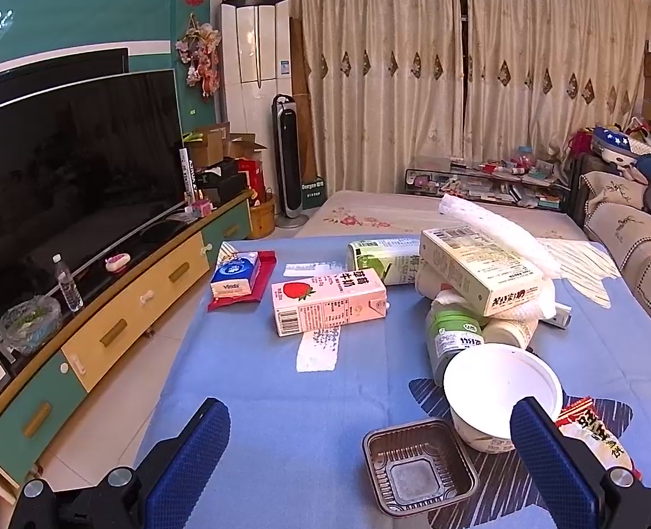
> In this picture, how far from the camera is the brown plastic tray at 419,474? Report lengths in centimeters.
Around 21.9 cm.
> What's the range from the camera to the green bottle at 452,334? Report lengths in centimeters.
Around 28.8 cm.
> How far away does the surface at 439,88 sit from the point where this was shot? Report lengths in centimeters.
Around 254.3 cm.
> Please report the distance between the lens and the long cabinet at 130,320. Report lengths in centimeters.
Around 138.3 cm.
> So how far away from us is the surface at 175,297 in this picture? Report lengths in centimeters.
Around 167.4 cm.
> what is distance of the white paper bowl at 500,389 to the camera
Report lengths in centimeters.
Around 24.1 cm.
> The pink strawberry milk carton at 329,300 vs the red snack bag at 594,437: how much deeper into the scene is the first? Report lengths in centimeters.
Around 16.8 cm.
